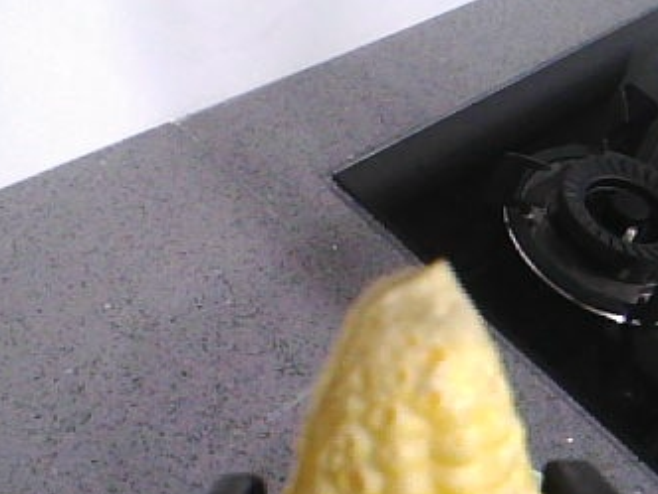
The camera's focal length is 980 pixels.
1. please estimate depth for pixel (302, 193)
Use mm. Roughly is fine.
696 mm.
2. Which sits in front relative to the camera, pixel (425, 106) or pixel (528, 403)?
Pixel (528, 403).
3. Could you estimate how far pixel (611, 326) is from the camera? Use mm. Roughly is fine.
664 mm.
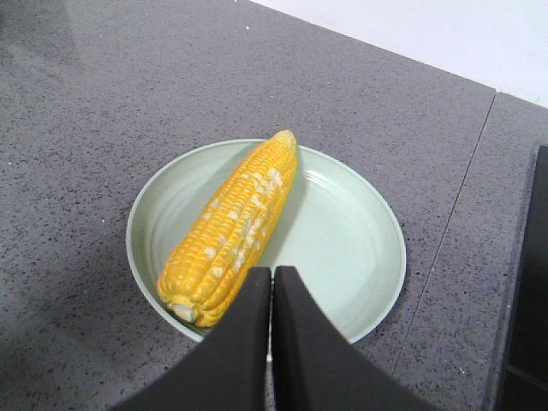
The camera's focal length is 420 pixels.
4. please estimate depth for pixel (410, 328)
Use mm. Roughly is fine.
279 mm.
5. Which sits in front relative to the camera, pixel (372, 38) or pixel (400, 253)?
Pixel (400, 253).
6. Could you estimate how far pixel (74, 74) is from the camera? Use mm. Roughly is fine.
436 mm.
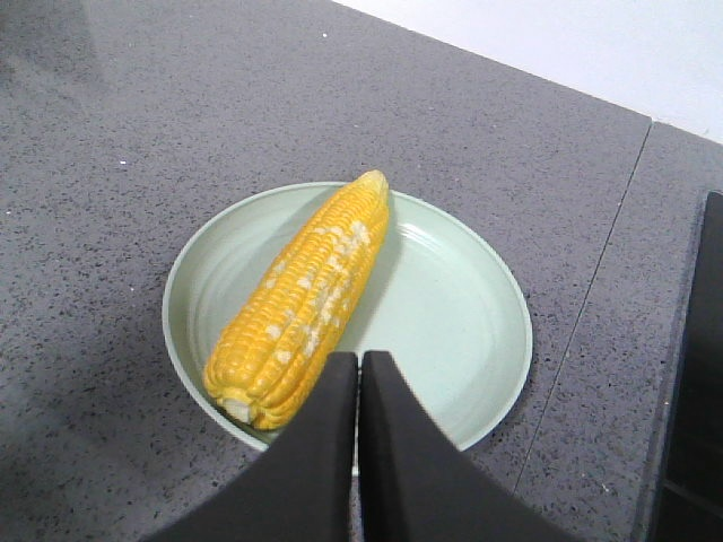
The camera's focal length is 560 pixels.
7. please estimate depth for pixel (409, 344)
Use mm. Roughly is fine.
300 mm.
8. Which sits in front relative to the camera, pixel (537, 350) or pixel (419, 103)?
Pixel (537, 350).
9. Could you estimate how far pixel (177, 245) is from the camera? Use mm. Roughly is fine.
334 mm.
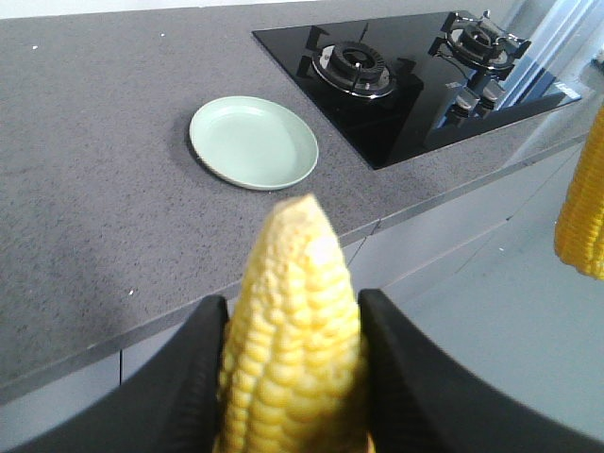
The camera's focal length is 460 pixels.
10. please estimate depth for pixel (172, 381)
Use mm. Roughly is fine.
81 mm.
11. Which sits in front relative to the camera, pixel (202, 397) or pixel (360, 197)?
Pixel (202, 397).
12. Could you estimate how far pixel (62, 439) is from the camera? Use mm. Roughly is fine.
71 mm.
